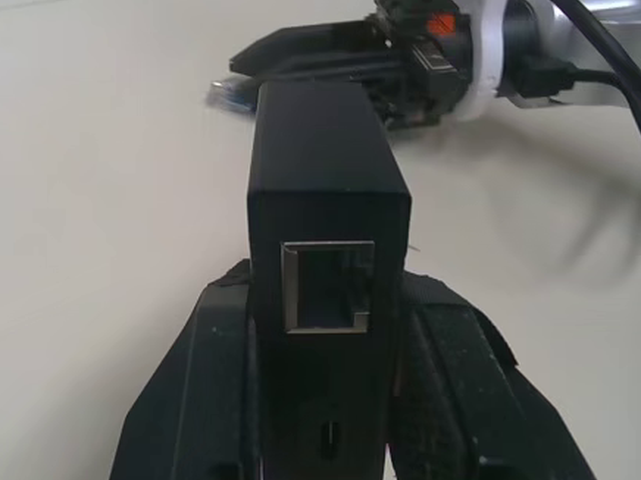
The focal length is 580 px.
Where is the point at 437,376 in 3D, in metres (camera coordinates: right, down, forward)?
(0.013, 0.016, 0.068)

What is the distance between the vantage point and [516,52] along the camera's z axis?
0.847 ft

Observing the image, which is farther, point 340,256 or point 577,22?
point 577,22

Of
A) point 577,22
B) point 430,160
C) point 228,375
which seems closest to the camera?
point 228,375

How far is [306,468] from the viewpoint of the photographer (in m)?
0.088

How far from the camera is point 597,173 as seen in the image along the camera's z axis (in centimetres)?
34.4

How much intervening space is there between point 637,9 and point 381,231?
25.4 centimetres

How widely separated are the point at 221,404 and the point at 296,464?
0.029 metres

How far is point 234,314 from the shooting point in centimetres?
7.6

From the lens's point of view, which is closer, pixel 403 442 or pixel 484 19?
pixel 403 442

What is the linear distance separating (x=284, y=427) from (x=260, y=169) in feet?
0.122

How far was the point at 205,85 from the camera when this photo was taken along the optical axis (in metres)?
0.276

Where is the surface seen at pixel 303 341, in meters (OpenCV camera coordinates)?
(-0.002, 0.014, 0.079)

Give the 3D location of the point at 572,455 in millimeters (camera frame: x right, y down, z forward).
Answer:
(26, 22, 63)

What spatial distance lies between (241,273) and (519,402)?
42 millimetres

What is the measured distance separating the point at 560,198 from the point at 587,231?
0.076ft

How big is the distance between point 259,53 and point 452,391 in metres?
0.229

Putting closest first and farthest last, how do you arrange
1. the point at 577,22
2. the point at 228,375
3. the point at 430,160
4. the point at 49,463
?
the point at 228,375
the point at 49,463
the point at 577,22
the point at 430,160

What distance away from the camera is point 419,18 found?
254mm

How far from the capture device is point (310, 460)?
3.41 inches

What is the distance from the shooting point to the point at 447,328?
7.4 cm

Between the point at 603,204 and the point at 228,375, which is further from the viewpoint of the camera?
the point at 603,204

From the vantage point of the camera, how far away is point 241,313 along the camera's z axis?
7.7 centimetres
